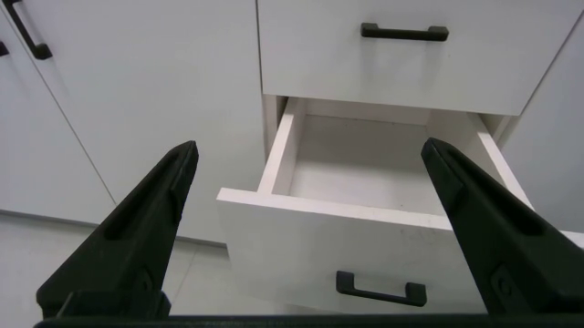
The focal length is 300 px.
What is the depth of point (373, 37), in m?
0.382
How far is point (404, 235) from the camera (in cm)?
29.0
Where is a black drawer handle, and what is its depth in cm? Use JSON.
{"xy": [436, 33], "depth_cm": 35.2}
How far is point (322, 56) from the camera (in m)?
0.405
